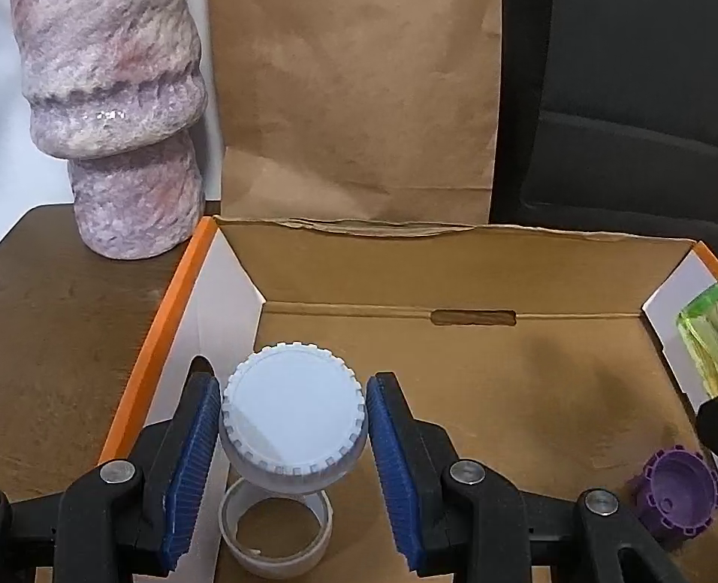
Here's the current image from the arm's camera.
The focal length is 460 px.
The spot at (x=15, y=315) from the white jar at pixel (x=293, y=415), distance? Answer in meters. Roughly is fine. Number only.
Answer:
0.27
Checking: how far is the white jar at pixel (x=293, y=415) from my camera right now? Answer in meters. Roughly is fine. Number only.
Answer:
0.11
Tell me by how much the spot at (x=440, y=113) is farther from the camera than the spot at (x=123, y=18). Answer in meters. Roughly is fine. Number only.
Answer:
0.09
what is distance between the spot at (x=440, y=113) and the spot at (x=534, y=305)
Answer in meters. Roughly is fine. Number only.
Answer:
0.14
